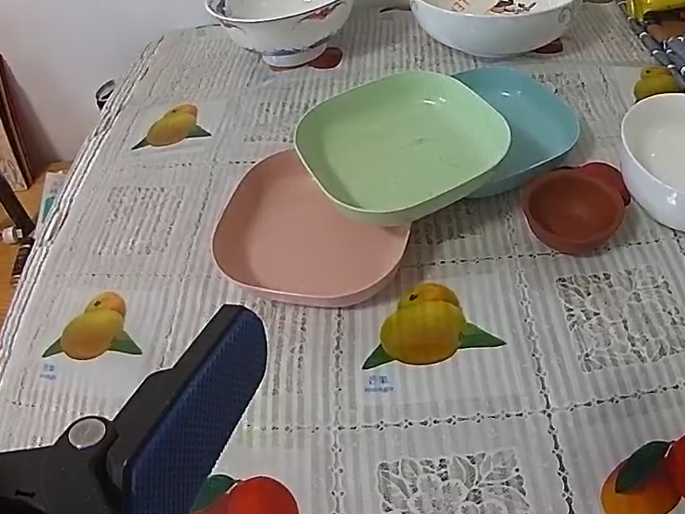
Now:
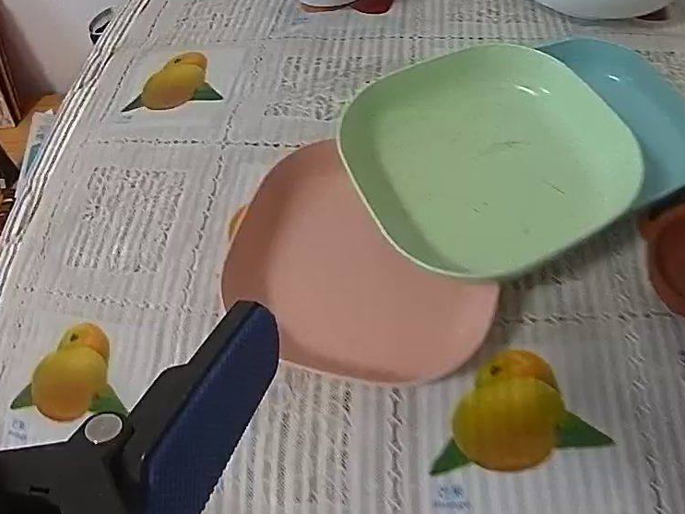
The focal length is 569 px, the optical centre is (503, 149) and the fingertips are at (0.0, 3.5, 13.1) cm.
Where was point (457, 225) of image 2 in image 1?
[381, 193]
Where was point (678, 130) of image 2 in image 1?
[555, 123]
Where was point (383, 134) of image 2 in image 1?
[328, 140]
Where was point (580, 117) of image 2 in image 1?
[470, 116]
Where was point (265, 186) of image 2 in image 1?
[244, 182]
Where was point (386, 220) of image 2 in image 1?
[331, 190]
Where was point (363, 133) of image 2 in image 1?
[314, 140]
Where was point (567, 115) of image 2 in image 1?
[460, 116]
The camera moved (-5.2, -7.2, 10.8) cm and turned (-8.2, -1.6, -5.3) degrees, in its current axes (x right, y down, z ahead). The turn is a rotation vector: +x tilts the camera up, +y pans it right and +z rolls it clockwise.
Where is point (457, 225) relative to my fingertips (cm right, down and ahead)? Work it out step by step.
Match in image 1: (381, 193)
Lens distortion: small
Corrected for the turn = (381, 193) rotated by (8.2, 1.6, 5.3) degrees = (398, 101)
Parallax in y = 101 - 225 = -124 px
Pixels from centre = 101 - 149 = -48 px
Depth = (focal length · move down - pixels from centre · move ahead) / parallax = (569 · (-7.2) - (-48) · 10.8) / (-124) = (-4096.8 - (-518.4)) / (-124) = -3578.4 / (-124) = 28.9 cm
Right of the camera = (x - centre x) · depth / focal length = (457 - 503) · 28.9 / 569 = -2.3 cm
Down from the camera = (y - centre y) · depth / focal length = (225 - 149) · 28.9 / 569 = 3.9 cm
From the fingertips = (right, down, depth) - fingertips = (-2.3, 3.9, 28.9) - (0.0, 3.5, 13.1) = (-2.3, 0.4, 15.8) cm
Is that point where the fingertips would close? no
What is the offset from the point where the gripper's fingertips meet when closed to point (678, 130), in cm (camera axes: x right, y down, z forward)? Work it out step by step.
Match in image 1: (555, 123)
Lens distortion: small
Corrected for the turn = (555, 123) rotated by (8.2, 1.6, 5.3) degrees = (578, 46)
Parallax in x = 578 - 678 = -100 px
Pixels from centre = 578 - 503 = 75 px
Depth = (focal length · move right - pixels from centre · move ahead) / parallax = (569 · (-5.2) - 75 · 10.8) / (-100) = (-2958.8 - 810) / (-100) = -3768.8 / (-100) = 37.7 cm
Right of the camera ≈ 11.9 cm
Down from the camera ≈ -1.3 cm
From the fingertips = (right, down, depth) - fingertips = (11.9, -1.3, 37.7) - (0.0, 3.5, 13.1) = (11.9, -4.8, 24.6) cm
Is that point where the fingertips would close? no
